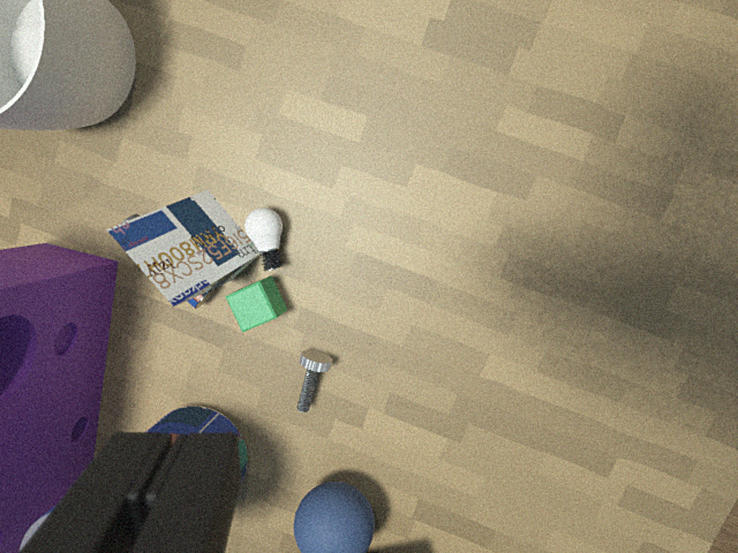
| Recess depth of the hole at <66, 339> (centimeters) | 0.5 |
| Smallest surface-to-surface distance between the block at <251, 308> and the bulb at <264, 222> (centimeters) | 0.4 |
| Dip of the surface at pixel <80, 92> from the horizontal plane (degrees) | 87 |
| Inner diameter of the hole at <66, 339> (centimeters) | 2.0 |
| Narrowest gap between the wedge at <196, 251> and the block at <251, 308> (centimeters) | 0.7 |
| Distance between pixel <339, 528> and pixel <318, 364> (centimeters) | 9.1 |
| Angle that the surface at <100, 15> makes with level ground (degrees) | 85 |
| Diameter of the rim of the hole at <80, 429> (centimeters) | 1.7 |
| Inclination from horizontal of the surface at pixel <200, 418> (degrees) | 90 |
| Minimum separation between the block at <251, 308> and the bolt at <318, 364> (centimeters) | 2.6 |
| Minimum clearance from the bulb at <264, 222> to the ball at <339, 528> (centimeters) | 13.2 |
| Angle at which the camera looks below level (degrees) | 77 |
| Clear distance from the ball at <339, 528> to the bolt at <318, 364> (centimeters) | 4.4 |
